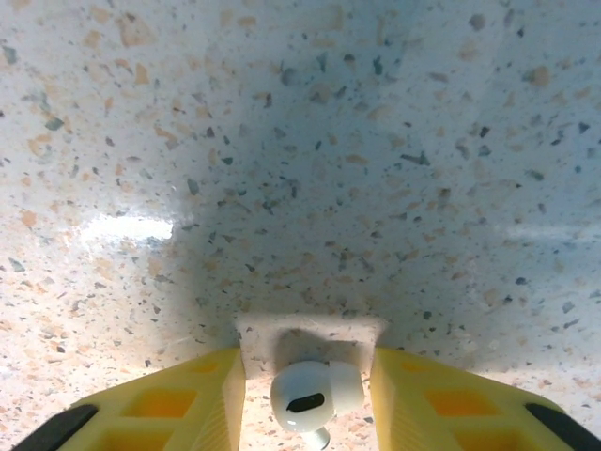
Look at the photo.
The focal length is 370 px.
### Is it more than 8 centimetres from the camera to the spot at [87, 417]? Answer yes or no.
no

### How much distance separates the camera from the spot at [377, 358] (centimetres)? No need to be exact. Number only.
8

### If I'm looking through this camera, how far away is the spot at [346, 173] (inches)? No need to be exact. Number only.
3

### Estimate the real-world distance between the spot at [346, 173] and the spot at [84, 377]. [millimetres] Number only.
88

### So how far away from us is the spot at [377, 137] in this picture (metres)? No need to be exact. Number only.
0.06

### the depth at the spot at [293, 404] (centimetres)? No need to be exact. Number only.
8

